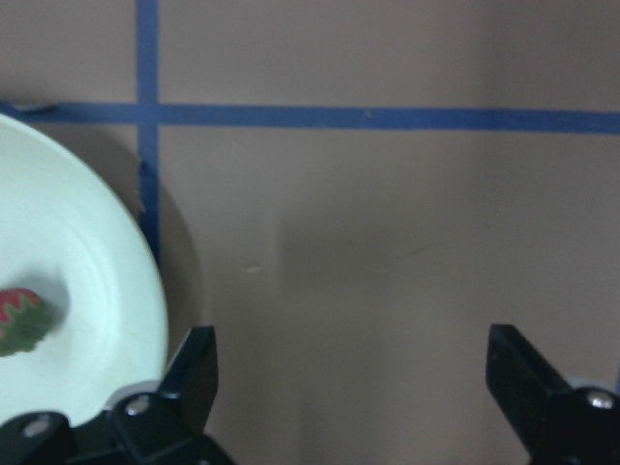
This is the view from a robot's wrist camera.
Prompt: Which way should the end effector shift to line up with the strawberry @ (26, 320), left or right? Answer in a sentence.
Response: That's left.

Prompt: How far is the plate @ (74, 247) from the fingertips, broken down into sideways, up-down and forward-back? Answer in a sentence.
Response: Head 5.0 inches left, 0.8 inches up and 2.1 inches forward.

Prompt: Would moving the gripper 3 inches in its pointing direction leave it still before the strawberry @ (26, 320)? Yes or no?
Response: No

